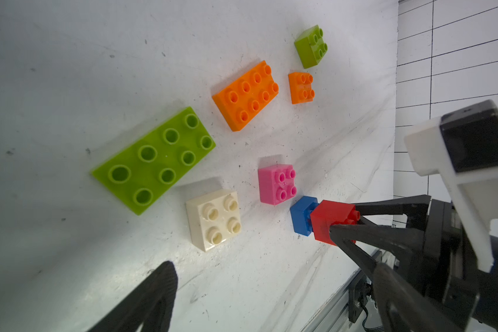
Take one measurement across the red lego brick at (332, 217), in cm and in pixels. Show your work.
Real size ~ 5.0 cm
Opposite edges: (314, 237), (347, 203)
Apparent size = sqrt((347 - 314)**2 + (237 - 203)**2) = 47 px
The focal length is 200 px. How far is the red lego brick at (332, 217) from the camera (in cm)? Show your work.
Distance = focal length * real size / apparent size = 200 * 5.0 / 47 = 21.3 cm
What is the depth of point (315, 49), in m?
0.23
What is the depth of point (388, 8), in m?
0.55
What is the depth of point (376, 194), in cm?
49.9
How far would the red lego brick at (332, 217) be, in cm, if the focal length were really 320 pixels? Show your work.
Distance = focal length * real size / apparent size = 320 * 5.0 / 47 = 34.0 cm
